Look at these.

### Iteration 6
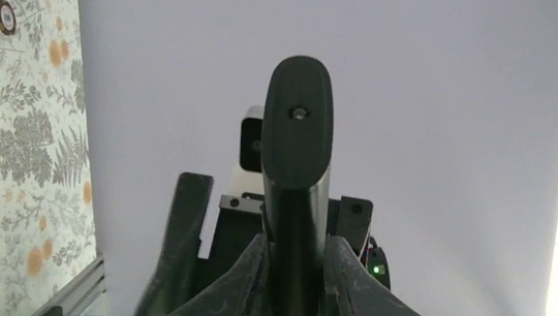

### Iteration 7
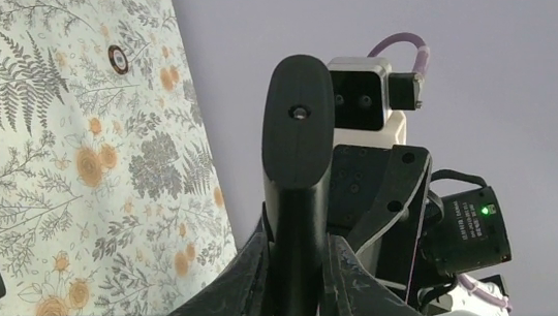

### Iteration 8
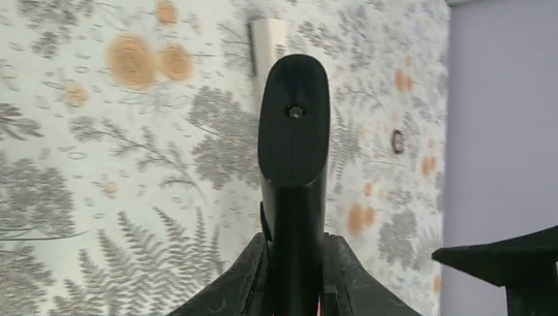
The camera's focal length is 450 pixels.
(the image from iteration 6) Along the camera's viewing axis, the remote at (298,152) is 3.5 in out.
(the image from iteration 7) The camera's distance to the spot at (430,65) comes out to 31.4 in.
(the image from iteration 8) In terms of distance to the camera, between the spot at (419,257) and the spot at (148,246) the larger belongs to the spot at (419,257).
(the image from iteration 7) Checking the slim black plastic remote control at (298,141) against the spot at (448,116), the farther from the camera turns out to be the spot at (448,116).
